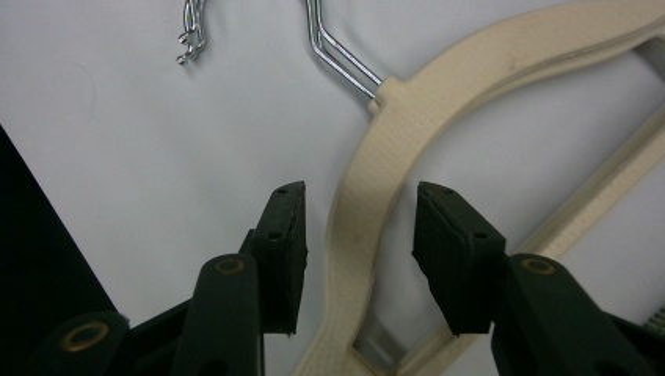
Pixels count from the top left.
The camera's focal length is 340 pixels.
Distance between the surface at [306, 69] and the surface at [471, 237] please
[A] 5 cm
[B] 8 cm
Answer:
[B]
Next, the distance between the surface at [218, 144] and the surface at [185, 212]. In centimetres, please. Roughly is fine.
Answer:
3 cm.
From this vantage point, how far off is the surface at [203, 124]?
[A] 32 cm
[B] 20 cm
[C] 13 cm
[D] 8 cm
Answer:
[C]
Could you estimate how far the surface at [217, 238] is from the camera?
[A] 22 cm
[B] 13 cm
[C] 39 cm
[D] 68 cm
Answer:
[B]
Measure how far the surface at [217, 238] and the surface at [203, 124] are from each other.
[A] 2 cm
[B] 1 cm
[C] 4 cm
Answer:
[C]
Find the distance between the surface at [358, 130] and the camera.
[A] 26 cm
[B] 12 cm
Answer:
[B]
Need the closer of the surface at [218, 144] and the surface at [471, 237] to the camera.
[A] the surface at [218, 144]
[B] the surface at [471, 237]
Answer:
[B]
